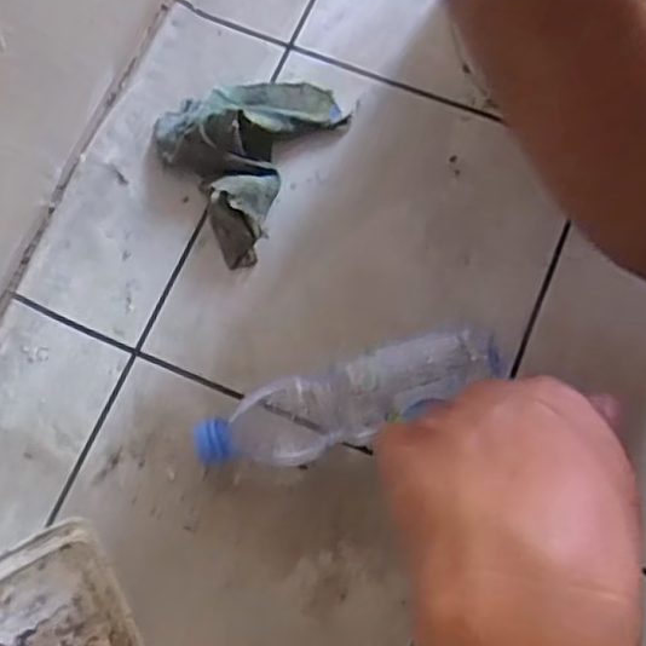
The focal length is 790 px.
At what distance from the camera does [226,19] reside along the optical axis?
732 millimetres

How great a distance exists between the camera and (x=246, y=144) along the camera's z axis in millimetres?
671

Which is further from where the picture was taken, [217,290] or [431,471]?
[217,290]

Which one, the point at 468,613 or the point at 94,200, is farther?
the point at 94,200

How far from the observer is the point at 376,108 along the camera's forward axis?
0.70 m

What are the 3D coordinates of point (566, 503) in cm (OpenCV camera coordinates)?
(7.2, 5.4, 24.6)

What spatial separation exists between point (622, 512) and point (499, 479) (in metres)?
0.04

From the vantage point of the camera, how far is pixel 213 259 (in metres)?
0.67

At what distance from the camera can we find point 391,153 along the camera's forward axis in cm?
69.4

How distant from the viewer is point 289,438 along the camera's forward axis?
2.038 feet

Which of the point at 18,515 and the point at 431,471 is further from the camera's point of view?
the point at 18,515

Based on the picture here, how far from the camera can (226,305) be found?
2.161ft

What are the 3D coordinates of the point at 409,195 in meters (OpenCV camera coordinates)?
(0.074, -0.111, 0.683)

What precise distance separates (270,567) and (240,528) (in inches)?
1.48

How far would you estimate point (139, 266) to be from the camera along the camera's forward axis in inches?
26.16

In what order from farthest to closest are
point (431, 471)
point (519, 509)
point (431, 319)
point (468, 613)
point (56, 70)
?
1. point (431, 319)
2. point (56, 70)
3. point (431, 471)
4. point (519, 509)
5. point (468, 613)

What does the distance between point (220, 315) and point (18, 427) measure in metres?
0.19

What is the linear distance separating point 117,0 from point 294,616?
20.49 inches

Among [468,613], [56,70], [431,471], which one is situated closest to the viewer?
[468,613]

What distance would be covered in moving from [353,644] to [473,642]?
41.9cm

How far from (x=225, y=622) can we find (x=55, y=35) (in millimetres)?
463

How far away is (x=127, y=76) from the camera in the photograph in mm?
707

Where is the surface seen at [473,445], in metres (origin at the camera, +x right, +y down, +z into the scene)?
(0.051, 0.042, 0.278)
